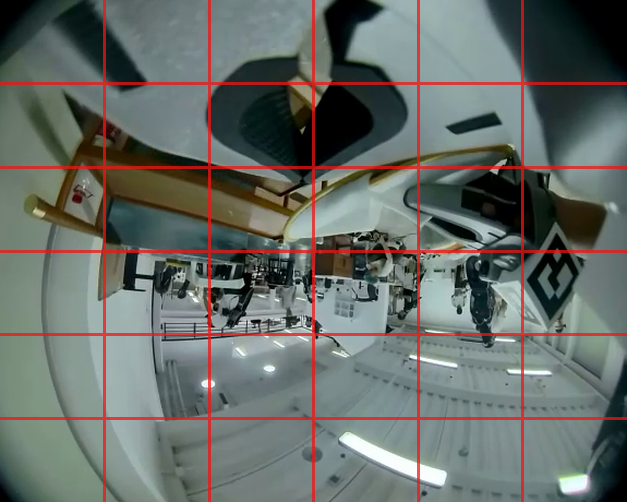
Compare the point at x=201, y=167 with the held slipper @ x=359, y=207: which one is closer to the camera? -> The held slipper @ x=359, y=207
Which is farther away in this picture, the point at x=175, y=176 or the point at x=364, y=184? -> The point at x=175, y=176
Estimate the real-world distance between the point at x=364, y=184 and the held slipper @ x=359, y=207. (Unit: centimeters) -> 3.0cm
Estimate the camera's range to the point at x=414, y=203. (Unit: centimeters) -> 15.6cm
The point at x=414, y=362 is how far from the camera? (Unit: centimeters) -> 343.8cm
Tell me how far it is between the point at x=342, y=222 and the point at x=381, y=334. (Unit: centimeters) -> 564.4cm
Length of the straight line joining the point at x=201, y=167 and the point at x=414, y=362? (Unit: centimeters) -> 538.4cm
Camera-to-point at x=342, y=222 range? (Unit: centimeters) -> 21.5cm
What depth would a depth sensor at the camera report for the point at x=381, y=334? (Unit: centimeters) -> 469.5cm
